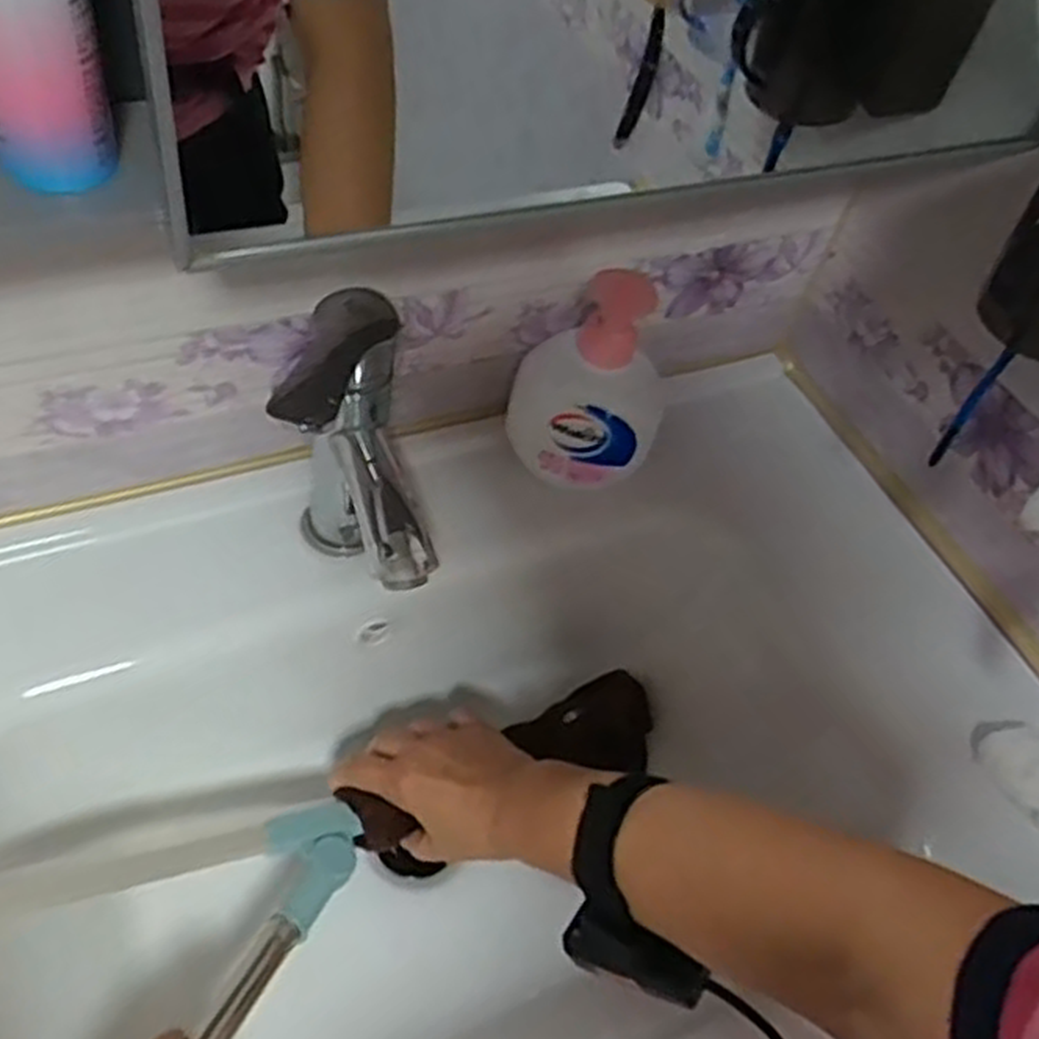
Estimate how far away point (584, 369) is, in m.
0.605
